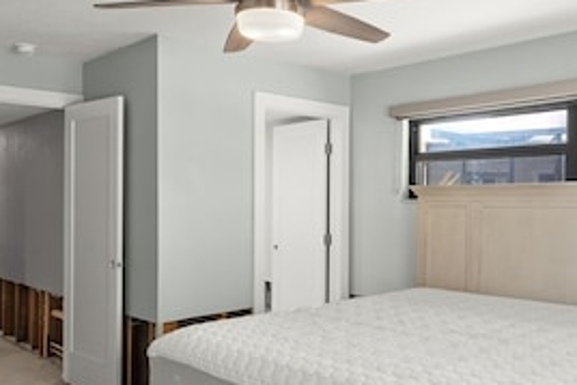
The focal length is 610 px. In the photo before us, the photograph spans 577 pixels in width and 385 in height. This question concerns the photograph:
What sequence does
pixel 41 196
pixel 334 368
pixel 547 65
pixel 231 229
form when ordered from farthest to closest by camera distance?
pixel 41 196
pixel 231 229
pixel 547 65
pixel 334 368

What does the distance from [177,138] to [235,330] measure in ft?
6.23

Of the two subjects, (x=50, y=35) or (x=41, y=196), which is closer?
(x=50, y=35)

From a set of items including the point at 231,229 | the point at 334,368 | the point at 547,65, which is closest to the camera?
the point at 334,368

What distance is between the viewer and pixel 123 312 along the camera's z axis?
4289 mm

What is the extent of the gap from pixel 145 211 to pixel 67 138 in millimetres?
1004

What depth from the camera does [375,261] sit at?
15.8 ft

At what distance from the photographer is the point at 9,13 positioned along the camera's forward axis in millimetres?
3675

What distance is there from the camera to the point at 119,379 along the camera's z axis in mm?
4152

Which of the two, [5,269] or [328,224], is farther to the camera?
[5,269]

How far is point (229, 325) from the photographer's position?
2627mm

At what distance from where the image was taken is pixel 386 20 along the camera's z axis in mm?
3526

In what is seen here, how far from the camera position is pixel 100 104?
4385 mm

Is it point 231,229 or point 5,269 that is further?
point 5,269

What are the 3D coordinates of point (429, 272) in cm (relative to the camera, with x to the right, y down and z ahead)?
(95, 53, 399)

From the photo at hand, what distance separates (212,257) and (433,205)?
5.08ft

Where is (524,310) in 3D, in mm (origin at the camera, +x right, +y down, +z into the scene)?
(1195, 600, 2945)

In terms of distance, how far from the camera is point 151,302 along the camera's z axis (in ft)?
13.3

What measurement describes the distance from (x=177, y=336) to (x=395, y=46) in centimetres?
251

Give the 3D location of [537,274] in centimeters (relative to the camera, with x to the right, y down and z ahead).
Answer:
(144, 47, 337)

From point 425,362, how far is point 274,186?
11.8ft

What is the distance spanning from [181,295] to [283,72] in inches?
70.7

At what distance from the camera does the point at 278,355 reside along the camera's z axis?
6.97ft
